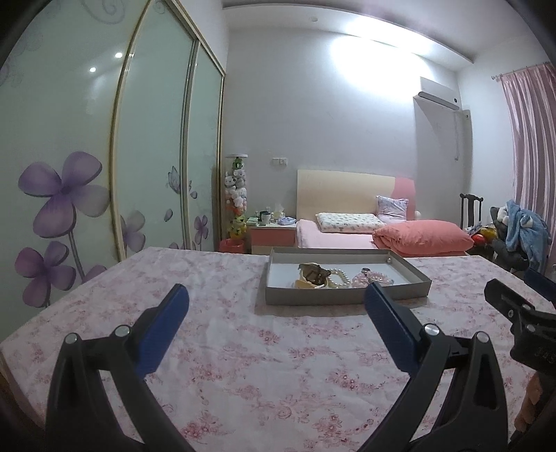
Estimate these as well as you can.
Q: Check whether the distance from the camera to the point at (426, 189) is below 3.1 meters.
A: yes
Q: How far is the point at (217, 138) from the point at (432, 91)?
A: The actual distance between the point at (217, 138) and the point at (432, 91) is close to 2.9 meters.
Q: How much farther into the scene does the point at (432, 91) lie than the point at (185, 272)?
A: From the camera, the point at (432, 91) is more distant than the point at (185, 272) by 1.4 meters.
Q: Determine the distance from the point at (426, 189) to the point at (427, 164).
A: A string stretched from the point at (426, 189) to the point at (427, 164) would measure 0.3 meters.
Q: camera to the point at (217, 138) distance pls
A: From where the picture was taken, the point at (217, 138) is about 2.2 meters away.
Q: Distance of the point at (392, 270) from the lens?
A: From the viewpoint of this photo, the point at (392, 270) is 0.5 meters away.
